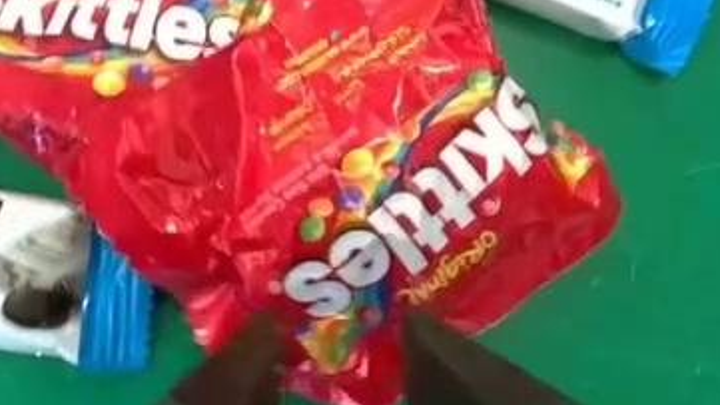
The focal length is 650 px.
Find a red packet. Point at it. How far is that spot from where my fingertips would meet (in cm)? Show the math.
Where the fingertips would meet: pixel (349, 344), depth ≈ 11.0 cm
Red packet: pixel (336, 186), depth ≈ 10.6 cm
Forward = object depth - fingertip depth = 10.6 - 11.0 = -0.4 cm
Right of the fingertips ≈ -0.3 cm
Down from the fingertips ≈ -2.6 cm
Straight-line distance = √(forward² + right² + down²) = √((-0.4)² + (-0.3)² + (-2.6)²) = 2.6 cm
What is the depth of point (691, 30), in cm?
13.0
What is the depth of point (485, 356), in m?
0.087
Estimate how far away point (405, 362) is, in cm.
10.0
